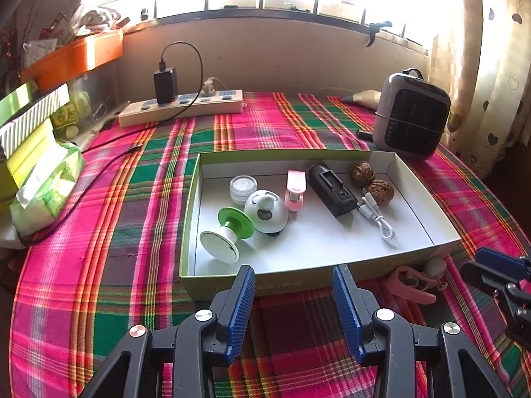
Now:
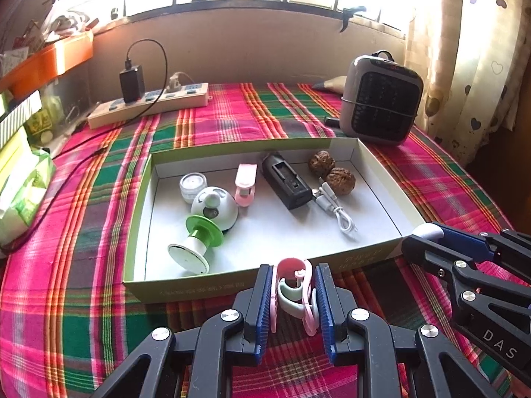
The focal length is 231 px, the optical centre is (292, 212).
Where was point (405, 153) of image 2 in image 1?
[432, 167]
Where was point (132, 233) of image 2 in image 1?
[185, 229]
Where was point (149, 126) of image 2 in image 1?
[185, 129]
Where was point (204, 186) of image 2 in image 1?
[255, 189]
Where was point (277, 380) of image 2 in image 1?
[330, 375]
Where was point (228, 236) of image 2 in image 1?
[280, 238]
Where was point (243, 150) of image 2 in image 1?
[290, 158]
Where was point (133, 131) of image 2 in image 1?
[168, 132]
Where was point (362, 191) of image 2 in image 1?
[397, 202]
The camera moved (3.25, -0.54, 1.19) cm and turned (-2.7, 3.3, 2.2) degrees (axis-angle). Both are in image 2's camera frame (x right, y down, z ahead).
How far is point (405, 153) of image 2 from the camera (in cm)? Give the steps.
Same point in image 1: (432, 167)
Lens distortion: too large to triangulate
Depth by eye ≈ 34.0 cm
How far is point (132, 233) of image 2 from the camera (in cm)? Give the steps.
Same point in image 1: (185, 229)
Lens distortion: too large to triangulate
Depth by eye ≈ 13.8 cm
